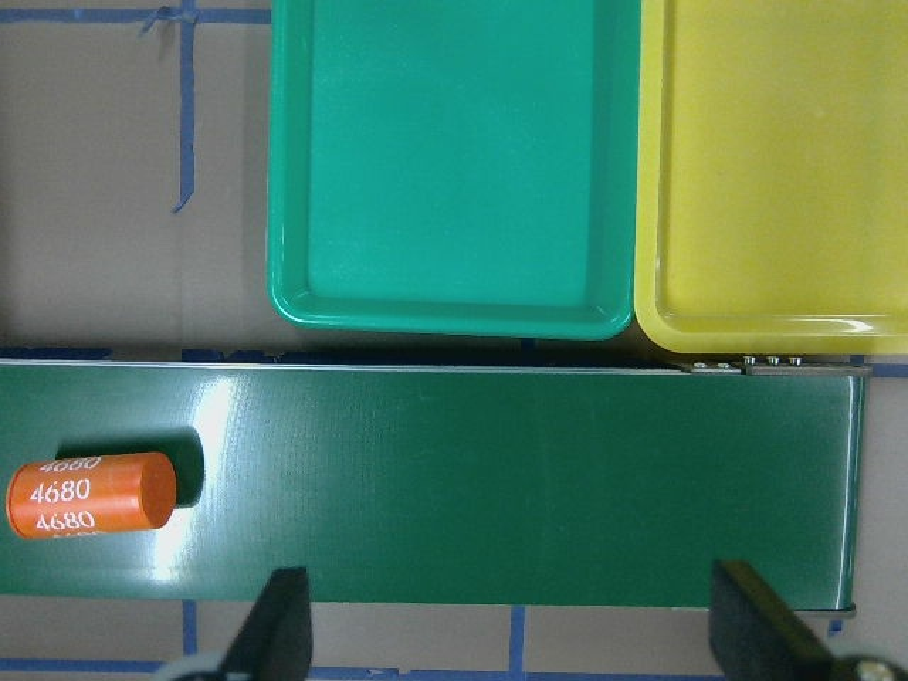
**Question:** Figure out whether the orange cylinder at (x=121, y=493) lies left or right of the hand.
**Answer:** left

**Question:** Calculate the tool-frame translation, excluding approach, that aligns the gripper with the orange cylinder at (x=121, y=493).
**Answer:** left: 0.209 meters; down: 0.056 meters

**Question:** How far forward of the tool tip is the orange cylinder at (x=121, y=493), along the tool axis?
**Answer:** about 0.221 meters

